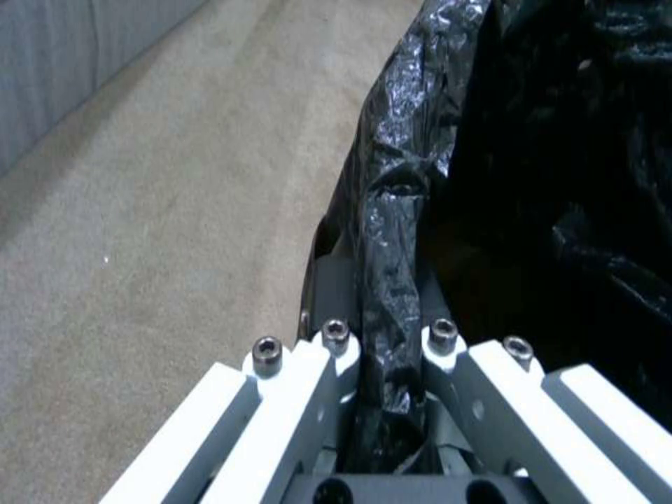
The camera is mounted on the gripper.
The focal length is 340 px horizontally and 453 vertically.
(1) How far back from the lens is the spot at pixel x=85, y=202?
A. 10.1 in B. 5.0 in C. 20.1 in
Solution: C
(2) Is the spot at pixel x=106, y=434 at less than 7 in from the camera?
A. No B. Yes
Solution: A
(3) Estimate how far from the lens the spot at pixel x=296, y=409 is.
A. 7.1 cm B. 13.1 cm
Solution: A
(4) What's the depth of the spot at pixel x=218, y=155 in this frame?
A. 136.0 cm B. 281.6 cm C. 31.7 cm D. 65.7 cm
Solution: D
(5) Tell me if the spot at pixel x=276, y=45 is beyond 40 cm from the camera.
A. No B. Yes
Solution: B
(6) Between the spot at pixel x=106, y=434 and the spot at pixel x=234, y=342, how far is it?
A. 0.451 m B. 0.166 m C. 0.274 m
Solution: B
